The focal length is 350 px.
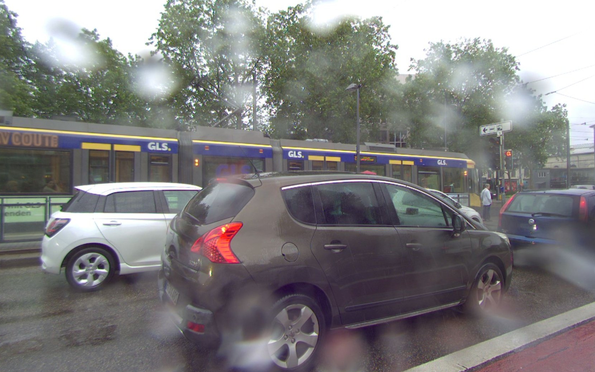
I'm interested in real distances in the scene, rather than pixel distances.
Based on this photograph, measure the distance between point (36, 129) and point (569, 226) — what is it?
40.1 feet

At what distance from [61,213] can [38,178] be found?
5.96 m

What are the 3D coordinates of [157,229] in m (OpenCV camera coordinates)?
(-2.16, 0.64, 5.42)

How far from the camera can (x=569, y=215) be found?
5.84 meters

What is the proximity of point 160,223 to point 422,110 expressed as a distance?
154 feet

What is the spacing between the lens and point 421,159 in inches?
668

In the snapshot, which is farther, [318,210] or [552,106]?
[552,106]

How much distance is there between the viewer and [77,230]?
4748 mm

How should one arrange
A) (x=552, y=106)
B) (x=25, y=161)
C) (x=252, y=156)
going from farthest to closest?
1. (x=552, y=106)
2. (x=252, y=156)
3. (x=25, y=161)

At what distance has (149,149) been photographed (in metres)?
10.8

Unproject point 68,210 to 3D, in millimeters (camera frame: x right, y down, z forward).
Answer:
(-3177, 329, 4849)

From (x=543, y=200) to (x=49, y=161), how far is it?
11643 mm

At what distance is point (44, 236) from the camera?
471 centimetres

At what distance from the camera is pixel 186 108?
1479 inches

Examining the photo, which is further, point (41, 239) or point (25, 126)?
point (25, 126)

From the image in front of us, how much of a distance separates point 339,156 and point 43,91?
4139cm

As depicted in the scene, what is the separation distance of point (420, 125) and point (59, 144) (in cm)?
4155

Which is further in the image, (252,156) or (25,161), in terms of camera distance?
(252,156)

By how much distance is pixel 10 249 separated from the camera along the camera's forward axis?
6.70 meters

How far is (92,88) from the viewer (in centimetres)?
4405

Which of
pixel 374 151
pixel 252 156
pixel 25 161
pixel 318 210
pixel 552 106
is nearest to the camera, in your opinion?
pixel 318 210

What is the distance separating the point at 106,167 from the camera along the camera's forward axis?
10220mm

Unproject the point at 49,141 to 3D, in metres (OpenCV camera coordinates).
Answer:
(-6.76, -1.16, 9.51)
